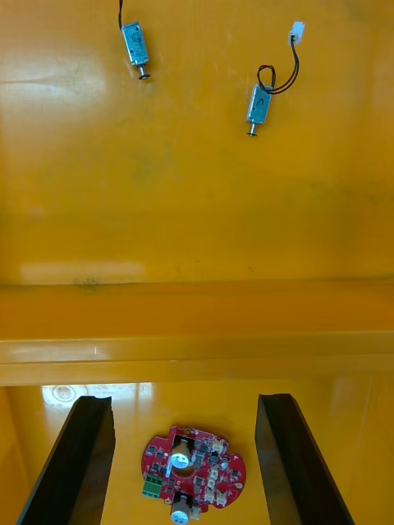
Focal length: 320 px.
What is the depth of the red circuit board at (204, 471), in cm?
27.5
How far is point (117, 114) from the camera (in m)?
0.199
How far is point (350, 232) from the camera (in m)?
0.226
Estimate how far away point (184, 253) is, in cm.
22.7
